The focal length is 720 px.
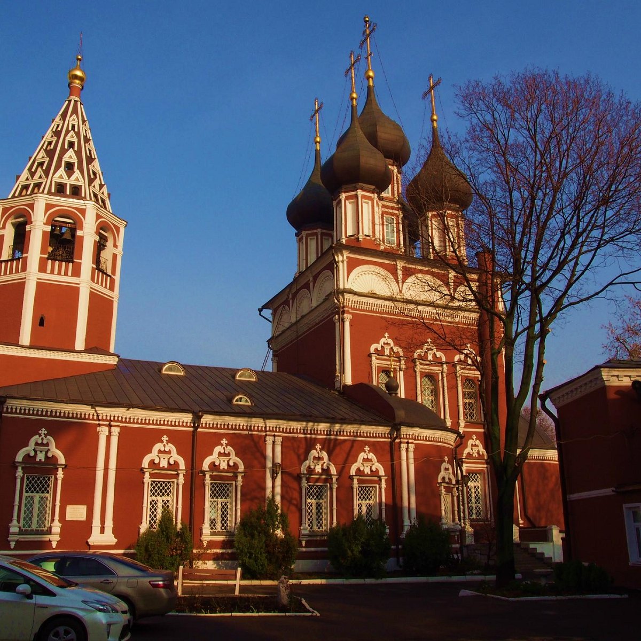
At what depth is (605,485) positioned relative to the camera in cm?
1739

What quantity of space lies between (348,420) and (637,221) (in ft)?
34.5

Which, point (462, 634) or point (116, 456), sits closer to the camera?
point (462, 634)

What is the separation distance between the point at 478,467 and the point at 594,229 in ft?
43.5

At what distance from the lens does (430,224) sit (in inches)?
808

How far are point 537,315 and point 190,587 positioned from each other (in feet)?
32.3

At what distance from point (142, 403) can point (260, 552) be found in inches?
208

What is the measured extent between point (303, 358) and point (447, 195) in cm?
1344

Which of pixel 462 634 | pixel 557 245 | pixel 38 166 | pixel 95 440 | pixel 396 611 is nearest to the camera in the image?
pixel 462 634

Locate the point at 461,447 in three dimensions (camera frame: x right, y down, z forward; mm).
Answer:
(5222, 4727, 26766)

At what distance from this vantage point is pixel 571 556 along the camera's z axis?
60.6 ft

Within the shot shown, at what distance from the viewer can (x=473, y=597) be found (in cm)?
1474

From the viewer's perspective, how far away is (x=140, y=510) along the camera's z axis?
19.6 m

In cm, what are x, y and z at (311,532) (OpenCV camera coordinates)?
(-26, 628, 2134)

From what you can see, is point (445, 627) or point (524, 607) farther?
point (524, 607)

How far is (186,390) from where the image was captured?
2262 centimetres

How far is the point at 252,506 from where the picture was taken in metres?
20.9

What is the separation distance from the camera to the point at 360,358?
26.2 m

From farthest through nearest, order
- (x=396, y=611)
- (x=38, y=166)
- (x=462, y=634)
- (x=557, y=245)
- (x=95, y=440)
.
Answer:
1. (x=38, y=166)
2. (x=95, y=440)
3. (x=557, y=245)
4. (x=396, y=611)
5. (x=462, y=634)

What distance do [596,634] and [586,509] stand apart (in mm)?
8110

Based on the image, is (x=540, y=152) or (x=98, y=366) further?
(x=98, y=366)

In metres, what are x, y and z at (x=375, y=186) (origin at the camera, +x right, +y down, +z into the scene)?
(2.21, -5.40, 29.11)

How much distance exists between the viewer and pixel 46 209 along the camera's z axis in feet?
73.3
